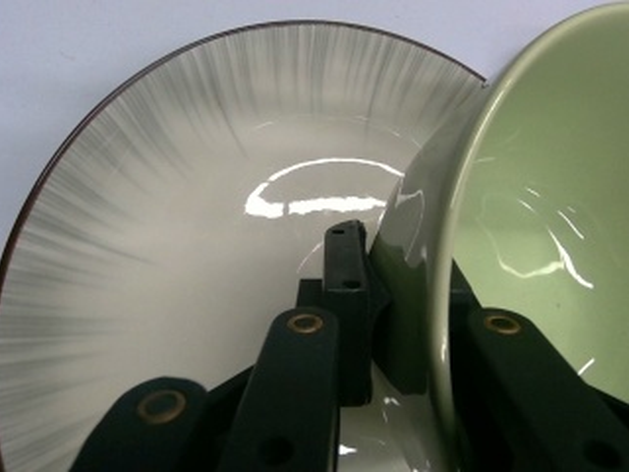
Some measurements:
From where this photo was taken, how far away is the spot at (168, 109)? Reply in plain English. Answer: Along the camera's viewing axis, the spot at (168, 109) is 12.1 cm out.
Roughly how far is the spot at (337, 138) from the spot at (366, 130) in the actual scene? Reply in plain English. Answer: The distance of the spot at (337, 138) from the spot at (366, 130) is about 1.2 cm.
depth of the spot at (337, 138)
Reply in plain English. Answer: From the lens, the spot at (337, 138) is about 15.0 cm away.
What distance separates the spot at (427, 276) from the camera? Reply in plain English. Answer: Seen from the camera, the spot at (427, 276) lies at a depth of 7.0 cm.
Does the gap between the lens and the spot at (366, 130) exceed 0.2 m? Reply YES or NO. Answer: NO
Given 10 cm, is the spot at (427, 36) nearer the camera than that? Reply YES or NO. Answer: NO
